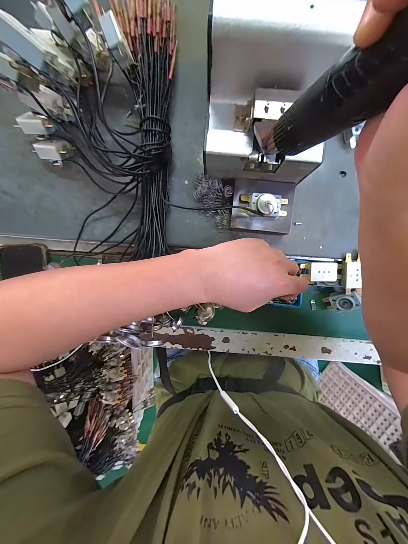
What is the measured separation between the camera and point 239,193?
0.277 metres

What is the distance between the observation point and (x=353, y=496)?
0.170 m

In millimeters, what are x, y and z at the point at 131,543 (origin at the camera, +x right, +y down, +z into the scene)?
(-46, 173, 132)

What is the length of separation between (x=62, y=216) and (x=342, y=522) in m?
0.442

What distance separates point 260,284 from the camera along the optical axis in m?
0.213

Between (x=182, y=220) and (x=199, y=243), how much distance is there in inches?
1.66

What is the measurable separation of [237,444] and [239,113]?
34.1 cm

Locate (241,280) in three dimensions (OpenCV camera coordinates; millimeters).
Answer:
(37, 9, 206)

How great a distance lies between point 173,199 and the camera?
0.301 metres

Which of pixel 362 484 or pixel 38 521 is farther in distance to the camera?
pixel 362 484

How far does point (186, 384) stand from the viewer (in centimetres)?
36.1

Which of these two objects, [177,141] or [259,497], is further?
[177,141]

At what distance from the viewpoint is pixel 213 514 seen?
0.158m

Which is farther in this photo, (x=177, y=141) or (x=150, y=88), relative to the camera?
(x=177, y=141)

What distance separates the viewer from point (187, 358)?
0.395m

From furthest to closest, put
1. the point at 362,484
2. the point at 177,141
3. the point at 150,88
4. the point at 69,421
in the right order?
1. the point at 69,421
2. the point at 177,141
3. the point at 150,88
4. the point at 362,484

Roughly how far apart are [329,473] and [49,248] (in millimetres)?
454

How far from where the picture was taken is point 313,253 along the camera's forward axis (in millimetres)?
306

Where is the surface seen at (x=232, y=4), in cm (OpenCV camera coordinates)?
(2.0, -19.1, 14.8)

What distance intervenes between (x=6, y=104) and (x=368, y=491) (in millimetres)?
610

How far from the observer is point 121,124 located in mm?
297

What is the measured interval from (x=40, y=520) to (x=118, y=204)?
0.304 metres

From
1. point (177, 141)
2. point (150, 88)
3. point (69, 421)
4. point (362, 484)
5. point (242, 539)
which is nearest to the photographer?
point (242, 539)
